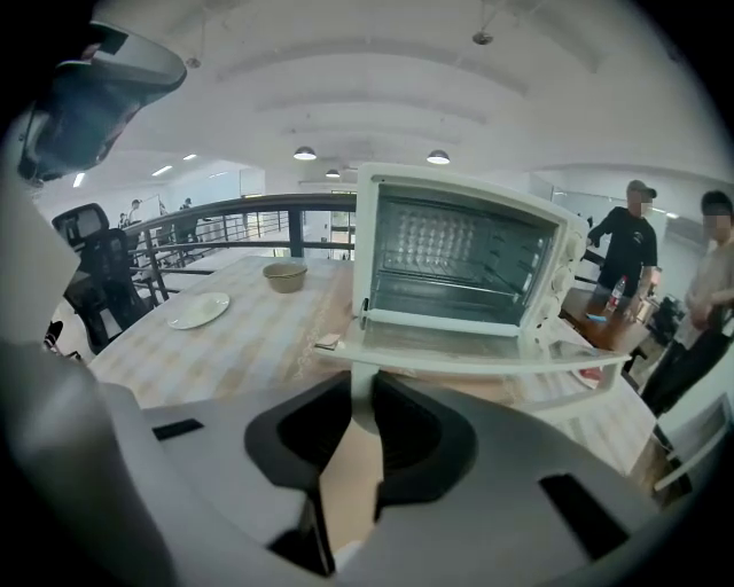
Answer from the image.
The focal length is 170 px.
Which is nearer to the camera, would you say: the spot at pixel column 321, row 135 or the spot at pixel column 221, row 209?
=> spot at pixel column 221, row 209
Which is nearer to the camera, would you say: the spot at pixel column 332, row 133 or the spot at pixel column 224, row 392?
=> spot at pixel column 224, row 392
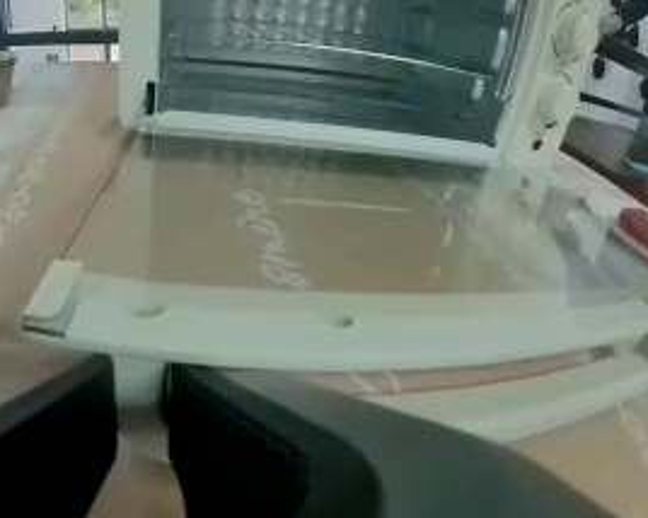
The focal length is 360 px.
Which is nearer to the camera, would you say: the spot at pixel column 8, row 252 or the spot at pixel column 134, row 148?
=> spot at pixel column 8, row 252
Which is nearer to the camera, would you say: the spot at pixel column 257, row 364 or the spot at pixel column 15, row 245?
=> spot at pixel column 257, row 364
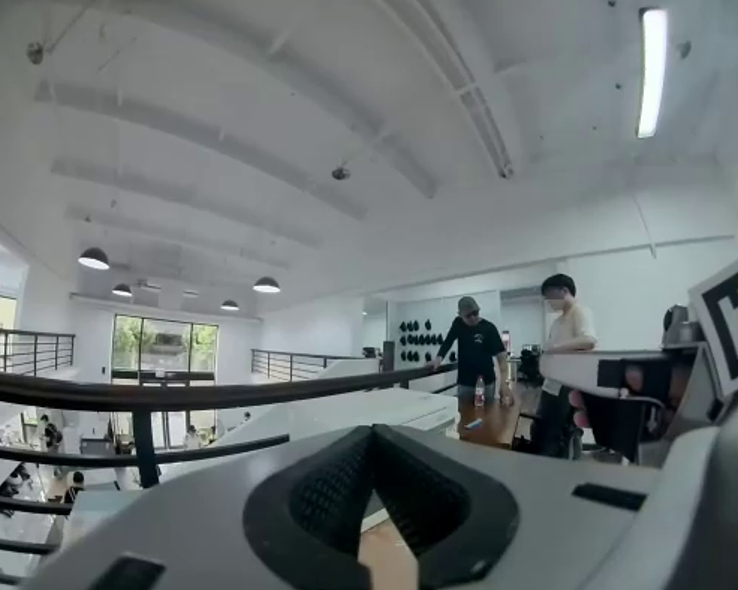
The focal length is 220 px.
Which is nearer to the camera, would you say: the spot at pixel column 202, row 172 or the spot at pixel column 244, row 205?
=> spot at pixel column 202, row 172
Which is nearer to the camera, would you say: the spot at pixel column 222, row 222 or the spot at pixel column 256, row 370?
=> spot at pixel column 222, row 222
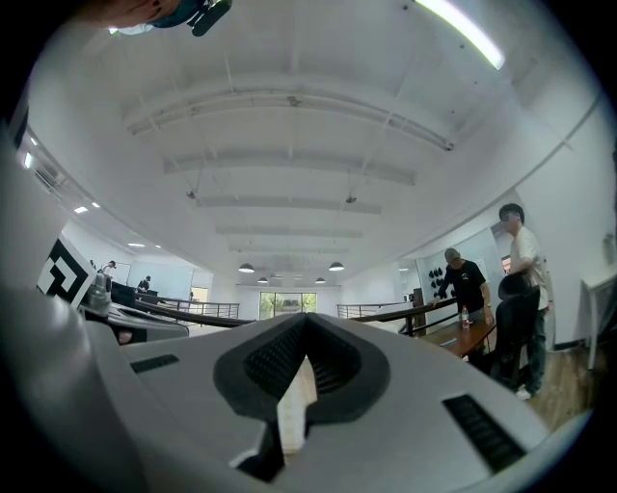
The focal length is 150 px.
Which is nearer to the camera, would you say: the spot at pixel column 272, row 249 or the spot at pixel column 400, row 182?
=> spot at pixel column 400, row 182
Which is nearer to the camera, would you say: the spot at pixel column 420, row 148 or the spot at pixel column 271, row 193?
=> spot at pixel column 420, row 148
